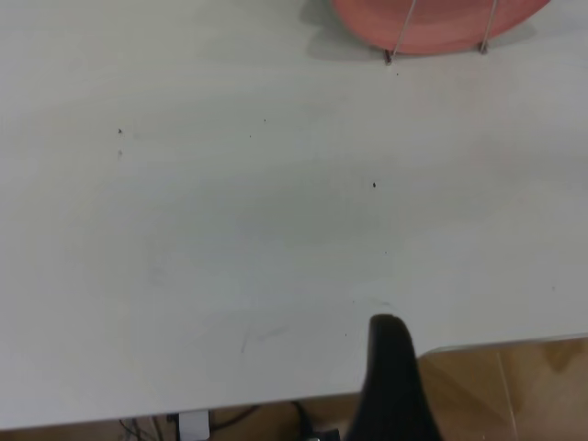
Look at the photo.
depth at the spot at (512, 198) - 17.6 inches.
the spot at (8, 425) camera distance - 15.6 inches.
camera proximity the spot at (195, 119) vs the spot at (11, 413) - The spot at (11, 413).
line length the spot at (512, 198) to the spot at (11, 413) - 15.9 inches.
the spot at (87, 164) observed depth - 18.3 inches.
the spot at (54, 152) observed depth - 18.4 inches.
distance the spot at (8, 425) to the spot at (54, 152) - 8.4 inches.
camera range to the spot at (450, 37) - 19.0 inches.
